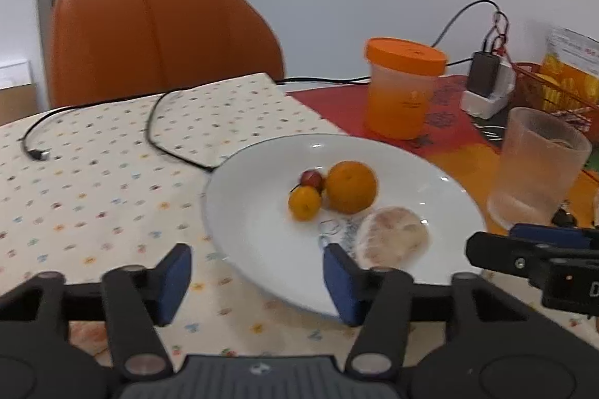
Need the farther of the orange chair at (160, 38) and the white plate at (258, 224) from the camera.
The orange chair.
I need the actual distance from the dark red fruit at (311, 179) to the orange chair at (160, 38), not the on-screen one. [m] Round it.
0.48 m.
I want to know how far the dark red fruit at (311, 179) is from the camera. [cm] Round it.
31 cm.
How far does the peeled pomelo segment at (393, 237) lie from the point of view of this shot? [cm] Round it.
26 cm.
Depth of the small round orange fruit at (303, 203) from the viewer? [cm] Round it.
29 cm.
